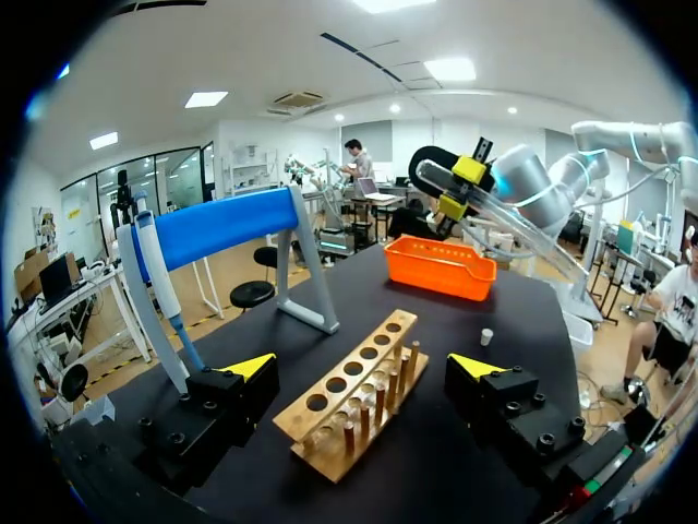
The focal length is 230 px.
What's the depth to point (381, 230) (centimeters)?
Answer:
About 387.7 cm from the camera.
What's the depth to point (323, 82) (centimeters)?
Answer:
About 259.8 cm from the camera.
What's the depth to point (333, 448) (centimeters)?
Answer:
About 21.0 cm from the camera.
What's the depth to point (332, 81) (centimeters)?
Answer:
About 259.1 cm from the camera.
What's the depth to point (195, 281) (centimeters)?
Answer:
About 241.4 cm from the camera.
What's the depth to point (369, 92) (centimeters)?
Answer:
About 316.1 cm from the camera.
